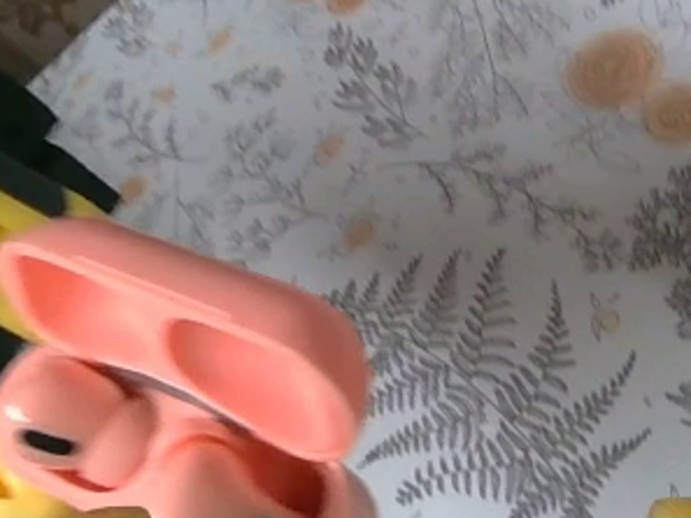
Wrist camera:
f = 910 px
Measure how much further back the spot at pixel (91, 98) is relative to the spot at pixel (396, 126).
15.9 cm.

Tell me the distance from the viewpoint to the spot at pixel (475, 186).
38.6 cm.

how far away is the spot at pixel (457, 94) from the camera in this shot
41.8 cm.

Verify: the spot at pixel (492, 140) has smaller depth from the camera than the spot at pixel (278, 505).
No.

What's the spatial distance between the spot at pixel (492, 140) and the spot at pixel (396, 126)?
5.4 cm.

